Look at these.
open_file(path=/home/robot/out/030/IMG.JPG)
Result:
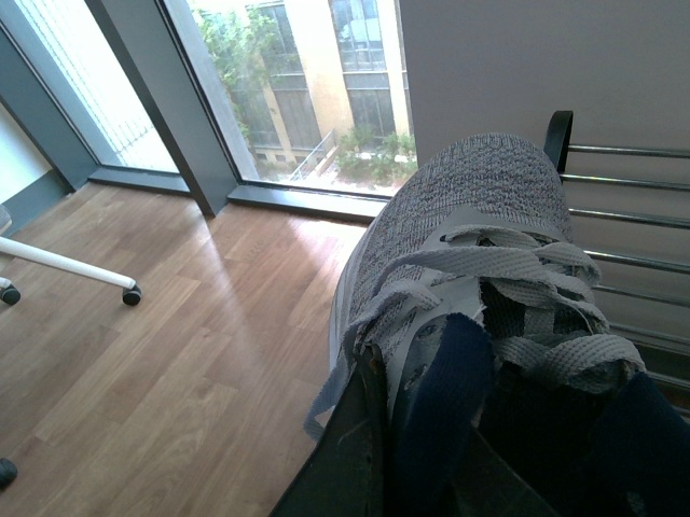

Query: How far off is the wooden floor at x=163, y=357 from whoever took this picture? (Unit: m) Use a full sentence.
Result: The wooden floor at x=163, y=357 has a depth from the camera of 1.037 metres.
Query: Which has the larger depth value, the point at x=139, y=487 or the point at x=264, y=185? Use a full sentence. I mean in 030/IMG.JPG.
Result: Comparing the point at x=264, y=185 and the point at x=139, y=487, the more distant object is the point at x=264, y=185.
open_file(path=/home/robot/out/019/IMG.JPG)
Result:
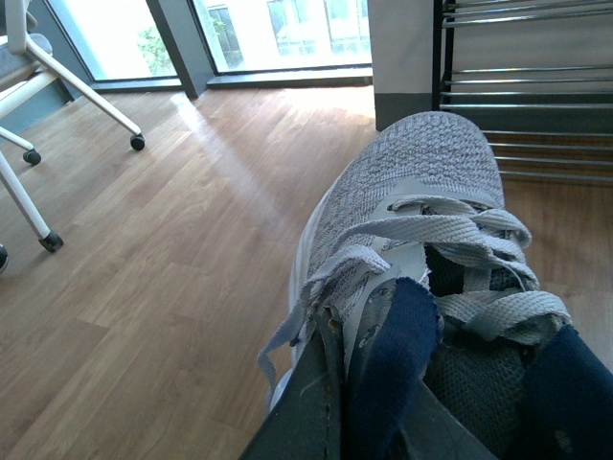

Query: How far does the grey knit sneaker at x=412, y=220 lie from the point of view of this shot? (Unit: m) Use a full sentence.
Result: Looking through the camera, the grey knit sneaker at x=412, y=220 is about 0.100 metres away.
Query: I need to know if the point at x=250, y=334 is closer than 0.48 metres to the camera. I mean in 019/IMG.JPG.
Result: No.
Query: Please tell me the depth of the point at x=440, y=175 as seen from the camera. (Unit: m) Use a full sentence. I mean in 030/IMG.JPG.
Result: The distance from the camera to the point at x=440, y=175 is 0.154 metres.
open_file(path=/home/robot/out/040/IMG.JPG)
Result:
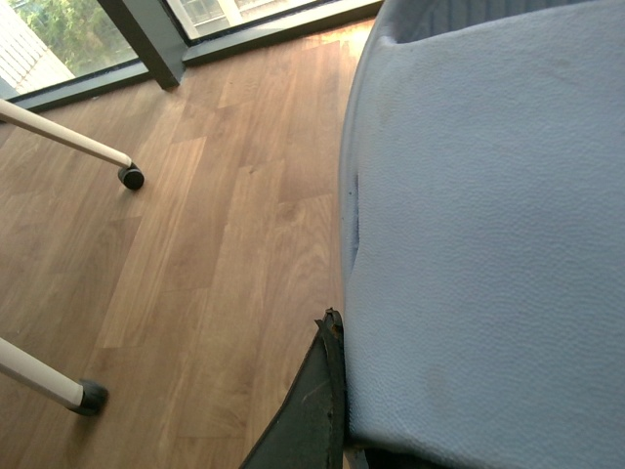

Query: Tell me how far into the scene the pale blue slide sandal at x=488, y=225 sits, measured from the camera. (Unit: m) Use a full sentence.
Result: The camera depth at the pale blue slide sandal at x=488, y=225 is 0.063 metres.
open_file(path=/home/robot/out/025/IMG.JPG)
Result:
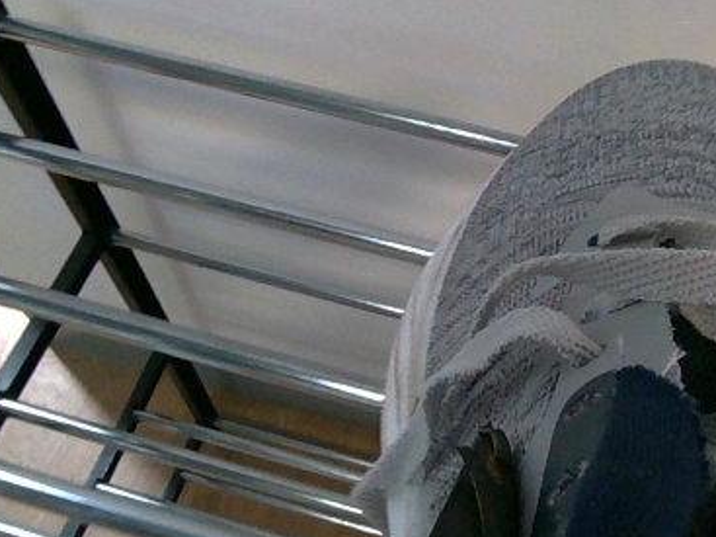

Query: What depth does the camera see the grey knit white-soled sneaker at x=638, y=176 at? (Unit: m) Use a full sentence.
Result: The grey knit white-soled sneaker at x=638, y=176 appears at a camera distance of 0.138 metres.
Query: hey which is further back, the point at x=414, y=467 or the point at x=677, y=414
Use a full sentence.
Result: When the point at x=414, y=467 and the point at x=677, y=414 are compared by camera distance, the farther is the point at x=414, y=467.
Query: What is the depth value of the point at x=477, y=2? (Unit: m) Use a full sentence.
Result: The point at x=477, y=2 is at a depth of 0.282 metres.
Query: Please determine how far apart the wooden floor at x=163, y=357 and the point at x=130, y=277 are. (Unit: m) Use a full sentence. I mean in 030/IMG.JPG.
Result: The segment joining the wooden floor at x=163, y=357 and the point at x=130, y=277 has a length of 0.388 metres.
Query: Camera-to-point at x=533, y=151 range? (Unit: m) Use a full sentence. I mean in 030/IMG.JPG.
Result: Along the camera's viewing axis, the point at x=533, y=151 is 0.166 metres out.
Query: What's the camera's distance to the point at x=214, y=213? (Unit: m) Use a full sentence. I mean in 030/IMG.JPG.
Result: Seen from the camera, the point at x=214, y=213 lies at a depth of 1.464 metres.
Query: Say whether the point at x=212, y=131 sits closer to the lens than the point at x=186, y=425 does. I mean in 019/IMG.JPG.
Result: No.
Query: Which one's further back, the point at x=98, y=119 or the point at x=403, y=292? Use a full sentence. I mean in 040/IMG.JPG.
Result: Of the pair the point at x=98, y=119 and the point at x=403, y=292, the one farther out is the point at x=98, y=119.
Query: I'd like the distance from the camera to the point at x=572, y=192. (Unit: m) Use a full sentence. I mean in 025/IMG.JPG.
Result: The distance between the lens and the point at x=572, y=192 is 0.143 metres.
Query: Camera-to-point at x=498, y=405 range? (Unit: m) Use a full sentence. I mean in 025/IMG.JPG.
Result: From the lens, the point at x=498, y=405 is about 0.099 metres away.
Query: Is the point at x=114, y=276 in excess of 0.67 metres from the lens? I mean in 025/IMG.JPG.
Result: No.
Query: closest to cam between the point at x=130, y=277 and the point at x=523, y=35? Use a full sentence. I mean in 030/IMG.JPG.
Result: From the camera's viewpoint, the closer of the point at x=130, y=277 and the point at x=523, y=35 is the point at x=523, y=35.
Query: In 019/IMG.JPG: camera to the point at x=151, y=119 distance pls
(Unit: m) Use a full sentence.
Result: The point at x=151, y=119 lies at roughly 1.738 metres from the camera.
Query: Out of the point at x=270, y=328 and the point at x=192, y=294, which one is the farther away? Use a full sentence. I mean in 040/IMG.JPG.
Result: Depth comparison of the point at x=270, y=328 and the point at x=192, y=294: the farther is the point at x=192, y=294.
